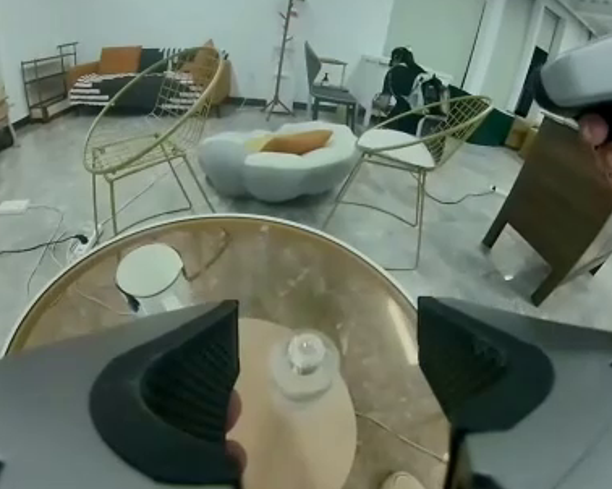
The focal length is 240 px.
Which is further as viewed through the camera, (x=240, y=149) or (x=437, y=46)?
(x=437, y=46)

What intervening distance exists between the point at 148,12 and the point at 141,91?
1.07m

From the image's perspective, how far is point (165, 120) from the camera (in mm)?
1996

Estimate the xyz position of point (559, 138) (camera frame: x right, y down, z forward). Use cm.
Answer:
(103.6, -37.4, 62.3)

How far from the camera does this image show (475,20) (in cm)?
206.9

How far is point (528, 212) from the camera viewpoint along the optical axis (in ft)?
2.82

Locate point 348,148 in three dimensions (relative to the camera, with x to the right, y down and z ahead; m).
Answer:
(0.215, -0.486, 1.155)

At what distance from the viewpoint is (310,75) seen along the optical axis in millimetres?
1556

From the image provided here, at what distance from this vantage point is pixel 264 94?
260.1cm

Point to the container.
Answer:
[303, 361]

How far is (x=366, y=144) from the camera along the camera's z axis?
0.82 m

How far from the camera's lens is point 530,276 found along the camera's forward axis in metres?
1.02

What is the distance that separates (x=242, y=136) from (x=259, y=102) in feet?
5.30

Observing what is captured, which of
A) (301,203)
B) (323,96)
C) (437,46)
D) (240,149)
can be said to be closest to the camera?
(240,149)

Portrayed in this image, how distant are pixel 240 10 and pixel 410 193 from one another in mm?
2647

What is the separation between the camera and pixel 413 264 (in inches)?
41.36

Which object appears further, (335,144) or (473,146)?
(473,146)

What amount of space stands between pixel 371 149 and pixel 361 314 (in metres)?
0.54
